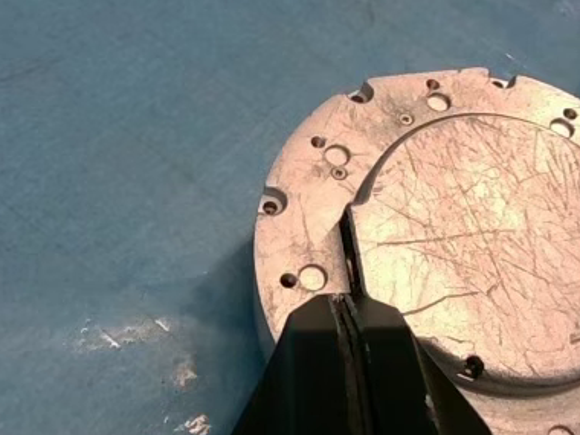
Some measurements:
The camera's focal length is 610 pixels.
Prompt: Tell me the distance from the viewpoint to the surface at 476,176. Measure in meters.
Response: 0.116 meters

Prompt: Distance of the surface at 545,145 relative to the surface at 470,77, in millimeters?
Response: 23 millimeters

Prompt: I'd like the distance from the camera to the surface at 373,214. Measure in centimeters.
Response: 10.8 centimeters

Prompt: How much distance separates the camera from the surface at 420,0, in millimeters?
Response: 231 millimeters

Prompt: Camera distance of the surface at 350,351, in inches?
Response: 3.1 inches

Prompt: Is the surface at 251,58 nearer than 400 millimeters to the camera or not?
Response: Yes

